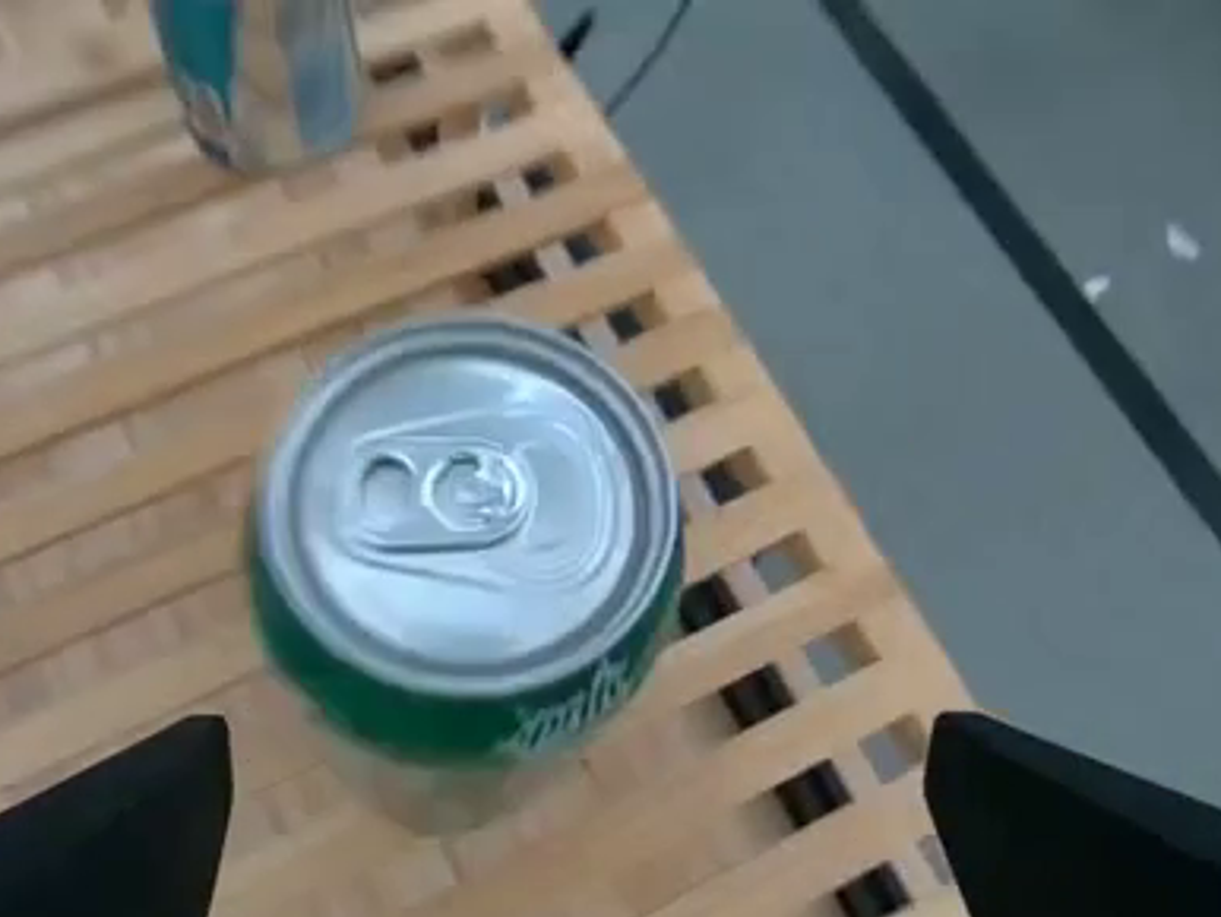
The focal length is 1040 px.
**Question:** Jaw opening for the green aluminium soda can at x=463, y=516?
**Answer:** 6.1 centimetres

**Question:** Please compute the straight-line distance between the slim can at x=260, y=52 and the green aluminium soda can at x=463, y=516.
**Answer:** 17.9 centimetres

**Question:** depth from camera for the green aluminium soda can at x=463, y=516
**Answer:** 13.6 centimetres

